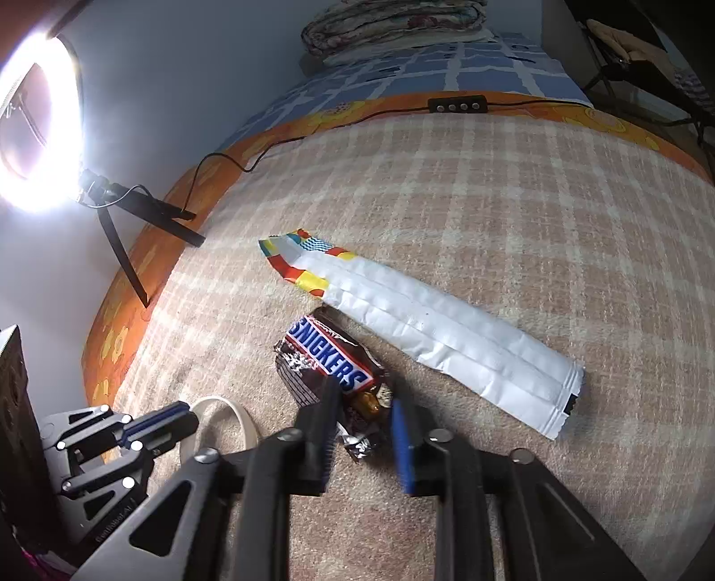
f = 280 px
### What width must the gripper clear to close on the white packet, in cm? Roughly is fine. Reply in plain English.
3 centimetres wide.

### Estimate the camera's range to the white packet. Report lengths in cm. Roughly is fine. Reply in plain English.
Looks like 11 centimetres.

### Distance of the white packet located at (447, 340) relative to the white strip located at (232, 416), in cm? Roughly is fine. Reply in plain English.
Around 14 centimetres.

